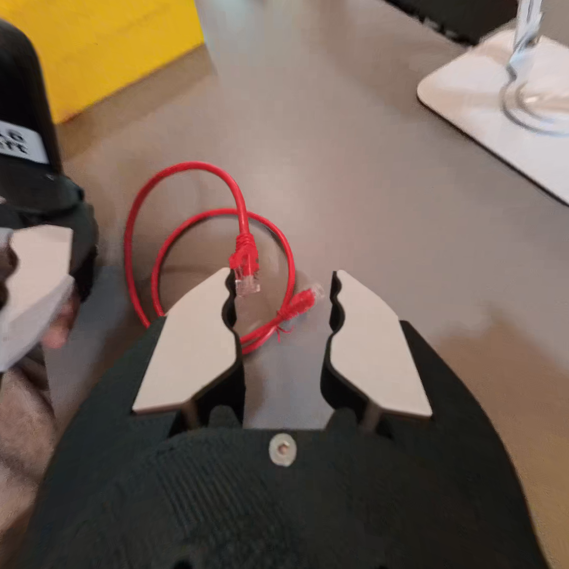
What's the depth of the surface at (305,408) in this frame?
~18.6 cm

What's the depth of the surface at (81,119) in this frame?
~33.9 cm

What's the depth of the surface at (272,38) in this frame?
~35.0 cm

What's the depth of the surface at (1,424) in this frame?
~21.3 cm

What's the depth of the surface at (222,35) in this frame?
~36.7 cm

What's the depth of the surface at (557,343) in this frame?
~18.0 cm

